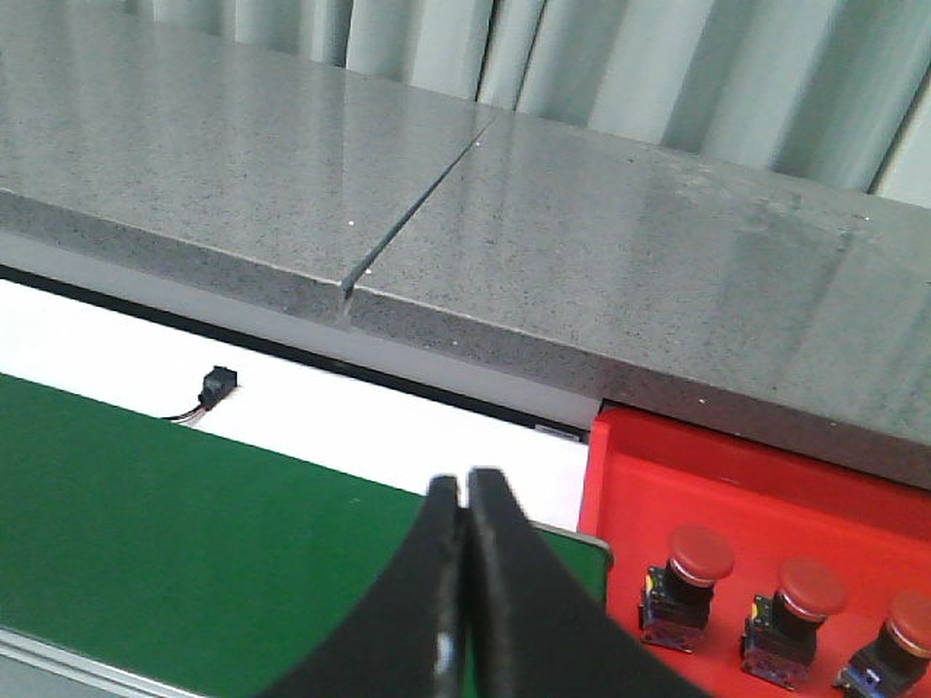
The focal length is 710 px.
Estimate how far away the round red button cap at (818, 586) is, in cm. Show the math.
Actual size ~ 3.6 cm
Opposite edges: (780, 586), (842, 586)
Size in the image = 842 - 780 = 62 px
Depth = focal length * actual size / size in the image = 710 * 3.6 / 62 = 41.2 cm
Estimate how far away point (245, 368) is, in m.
0.614
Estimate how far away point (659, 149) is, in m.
1.072
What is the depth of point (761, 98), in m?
1.058
